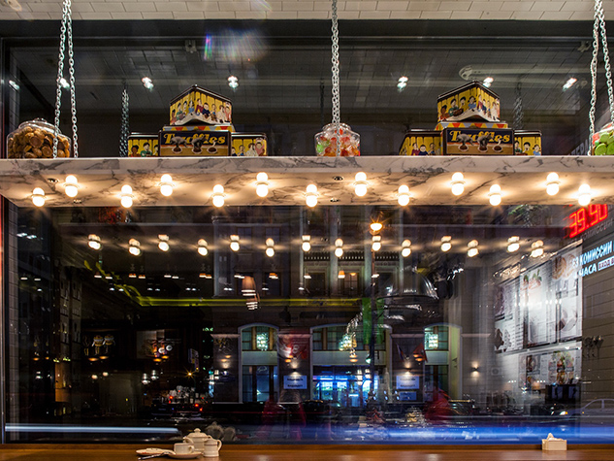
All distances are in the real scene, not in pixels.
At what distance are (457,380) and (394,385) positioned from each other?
424 mm

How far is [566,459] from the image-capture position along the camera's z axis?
9.01ft

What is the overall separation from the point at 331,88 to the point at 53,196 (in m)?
1.90

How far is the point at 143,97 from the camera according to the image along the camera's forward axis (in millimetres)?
3917

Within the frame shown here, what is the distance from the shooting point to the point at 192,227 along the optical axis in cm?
383

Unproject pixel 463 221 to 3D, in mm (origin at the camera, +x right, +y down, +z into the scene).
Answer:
(1063, -59, 3767)

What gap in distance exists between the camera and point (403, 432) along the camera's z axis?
11.7 feet

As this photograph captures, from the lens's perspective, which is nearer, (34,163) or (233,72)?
(34,163)

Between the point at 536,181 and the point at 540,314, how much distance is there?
4.38ft

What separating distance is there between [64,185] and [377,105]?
2.10m

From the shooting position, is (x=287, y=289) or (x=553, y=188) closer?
(x=553, y=188)

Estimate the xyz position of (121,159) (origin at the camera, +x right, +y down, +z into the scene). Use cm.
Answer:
(-85, -33, 262)

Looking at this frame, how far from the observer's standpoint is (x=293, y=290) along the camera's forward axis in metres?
3.82

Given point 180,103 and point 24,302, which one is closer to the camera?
point 180,103

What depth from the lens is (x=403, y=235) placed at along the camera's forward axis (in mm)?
3792

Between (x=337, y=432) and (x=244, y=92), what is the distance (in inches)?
93.2

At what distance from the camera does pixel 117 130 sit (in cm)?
389

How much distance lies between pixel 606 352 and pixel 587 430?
1.67ft

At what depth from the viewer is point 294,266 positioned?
3.83 meters

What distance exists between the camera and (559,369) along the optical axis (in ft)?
11.8

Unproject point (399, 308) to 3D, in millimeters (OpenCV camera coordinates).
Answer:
(625, 526, 3770)
